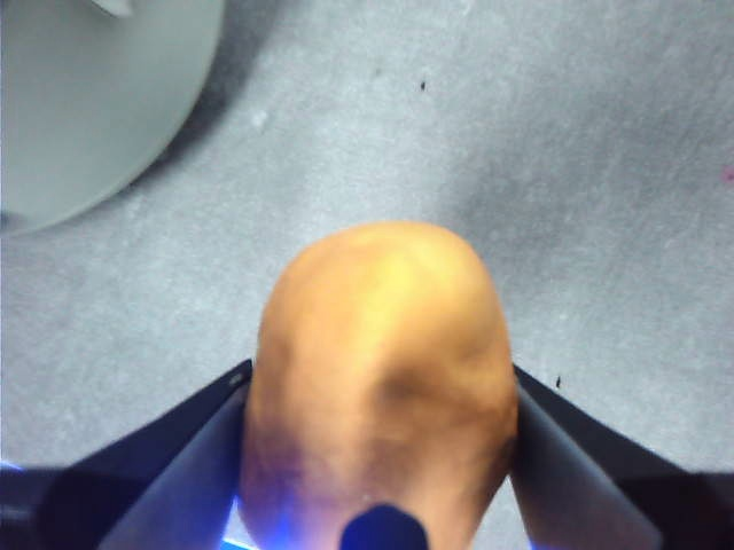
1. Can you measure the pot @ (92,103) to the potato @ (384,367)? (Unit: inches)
About 6.7 in.
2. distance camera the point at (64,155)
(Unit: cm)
About 20.3 cm.
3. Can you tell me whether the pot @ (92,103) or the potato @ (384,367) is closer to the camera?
The potato.
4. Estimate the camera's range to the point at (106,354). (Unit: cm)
About 27.9 cm.
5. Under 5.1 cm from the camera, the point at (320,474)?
No.
